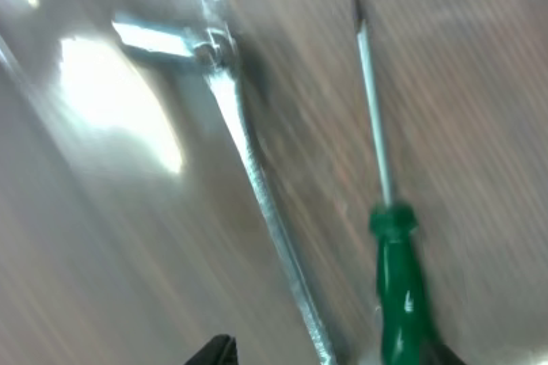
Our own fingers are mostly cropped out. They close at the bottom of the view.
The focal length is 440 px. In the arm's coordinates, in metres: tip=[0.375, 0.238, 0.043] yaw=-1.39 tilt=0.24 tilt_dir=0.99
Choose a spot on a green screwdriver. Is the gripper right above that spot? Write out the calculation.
Green screwdriver: at (408, 327)
Where the gripper would land: (358, 256)
Offset right in the image ≈ 0.019 m
Offset up in the image ≈ -0.020 m
Image right, in the arm's axes = (cos(yaw), sin(yaw)) = (cos(-1.39), sin(-1.39)) = (0.180, -0.984)
Image up, in the arm's axes = (-sin(yaw), cos(yaw)) = (0.984, 0.180)
Move = offset right × image right + offset up × image up = 0.019 × (0.180, -0.984) + (-0.020) × (0.984, 0.180) = (-0.016, -0.022) m
Goal = tip + move = (0.375, 0.238) + (-0.016, -0.022) = (0.359, 0.216) m
Length of the move = √((-0.016)² + (-0.022)²) = 0.027 m
Lined up (within 0.02 m)? 0.027 ≥ 0.02, so no
